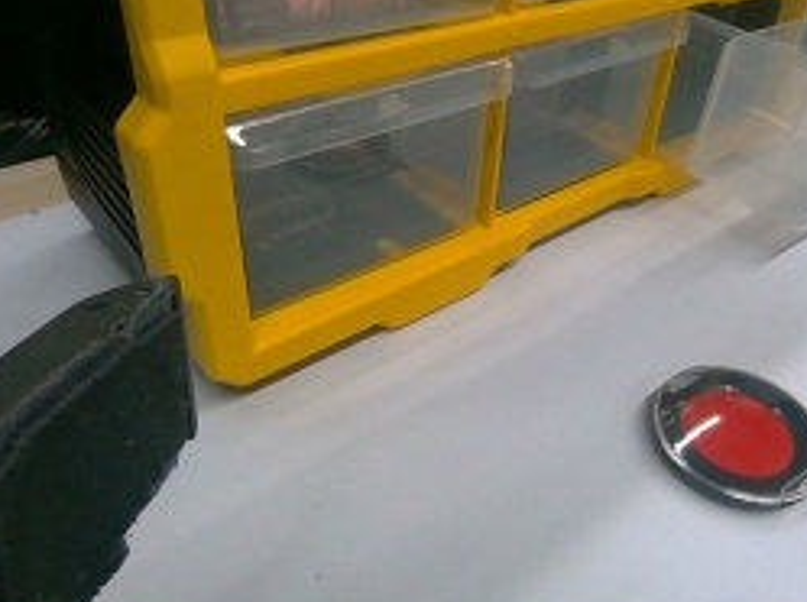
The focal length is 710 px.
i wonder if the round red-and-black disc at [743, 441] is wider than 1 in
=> Yep.
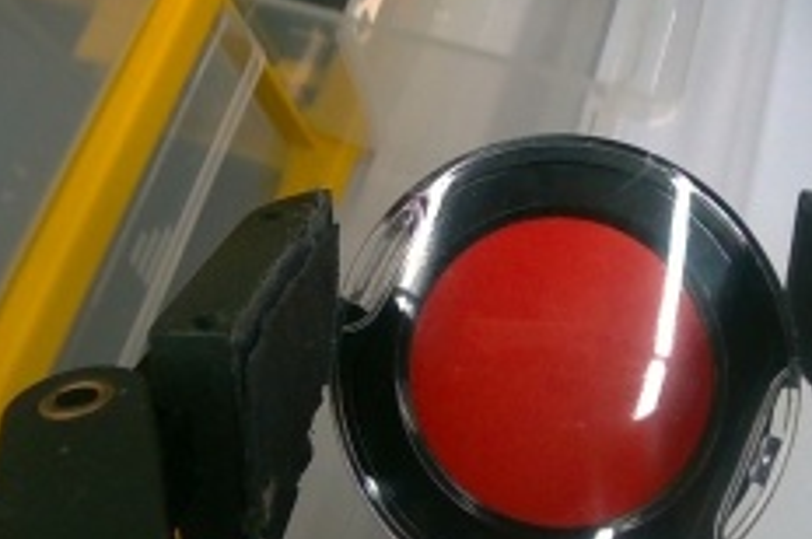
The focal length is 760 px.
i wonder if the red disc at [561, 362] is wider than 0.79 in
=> Yep.
